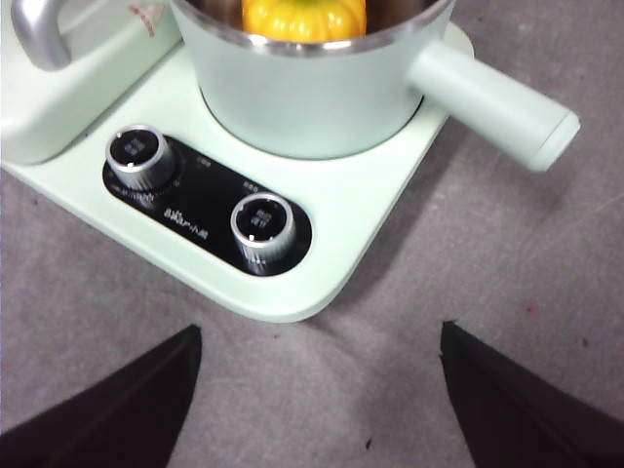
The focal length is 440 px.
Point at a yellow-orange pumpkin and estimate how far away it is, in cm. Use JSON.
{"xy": [304, 18], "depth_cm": 25.6}
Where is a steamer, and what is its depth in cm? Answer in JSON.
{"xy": [322, 97], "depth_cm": 22.2}
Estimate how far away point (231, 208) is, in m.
0.254
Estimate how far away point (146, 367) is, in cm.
9.6
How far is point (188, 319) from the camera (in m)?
0.283
